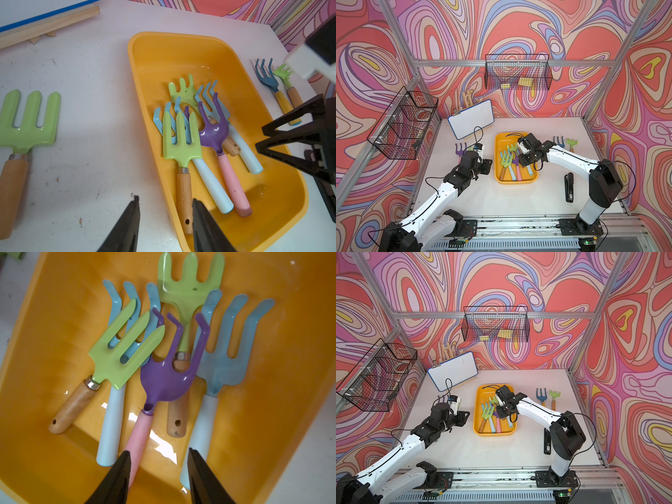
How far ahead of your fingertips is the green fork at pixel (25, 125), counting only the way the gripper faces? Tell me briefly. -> Roughly 126 mm ahead of the tips.
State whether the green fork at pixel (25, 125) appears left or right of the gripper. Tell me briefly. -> Going by the photo, left.
